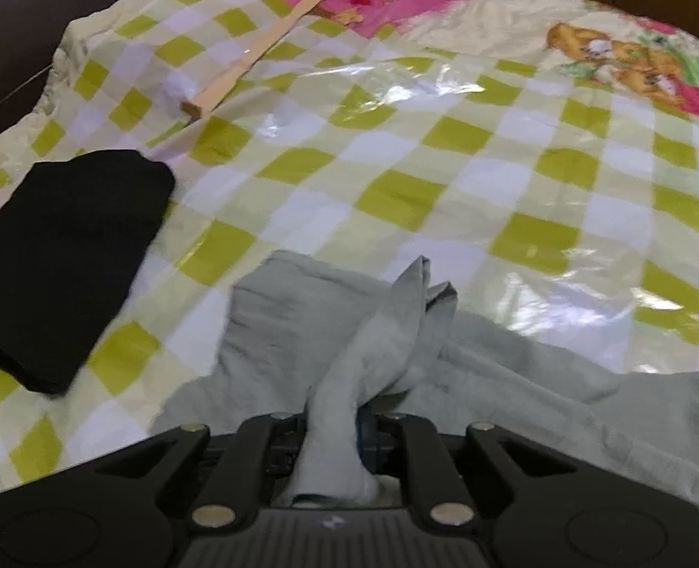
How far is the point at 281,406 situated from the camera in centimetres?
19.5

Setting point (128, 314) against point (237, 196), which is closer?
point (128, 314)

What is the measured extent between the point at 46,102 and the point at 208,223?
1.612 feet

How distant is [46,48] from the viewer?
0.491 meters

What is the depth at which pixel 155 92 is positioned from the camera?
18.45 inches

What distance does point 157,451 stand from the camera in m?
0.073

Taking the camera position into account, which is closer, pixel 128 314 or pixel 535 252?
pixel 535 252

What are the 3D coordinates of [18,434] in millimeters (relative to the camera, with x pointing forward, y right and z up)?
(234, -272, -121)

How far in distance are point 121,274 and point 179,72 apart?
0.316m

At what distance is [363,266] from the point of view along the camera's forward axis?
282mm

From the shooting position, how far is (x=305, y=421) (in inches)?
4.12

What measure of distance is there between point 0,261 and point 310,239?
11.98 inches

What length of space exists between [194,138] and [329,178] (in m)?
0.181

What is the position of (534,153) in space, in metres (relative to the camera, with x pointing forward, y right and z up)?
(0.335, 0.171, 0.122)

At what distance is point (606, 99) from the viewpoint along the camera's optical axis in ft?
1.256

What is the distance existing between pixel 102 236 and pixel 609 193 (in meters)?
0.441

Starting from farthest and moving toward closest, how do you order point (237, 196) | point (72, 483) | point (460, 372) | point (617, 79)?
point (617, 79)
point (237, 196)
point (460, 372)
point (72, 483)

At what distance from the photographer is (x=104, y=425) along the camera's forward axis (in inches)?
9.03

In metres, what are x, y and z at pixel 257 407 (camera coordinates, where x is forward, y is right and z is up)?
(0.199, -0.047, -0.063)

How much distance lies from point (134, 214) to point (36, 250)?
10.6 centimetres

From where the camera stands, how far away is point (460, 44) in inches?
21.02

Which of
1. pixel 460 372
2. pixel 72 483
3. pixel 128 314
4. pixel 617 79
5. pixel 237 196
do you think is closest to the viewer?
pixel 72 483

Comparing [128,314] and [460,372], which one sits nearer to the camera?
[460,372]
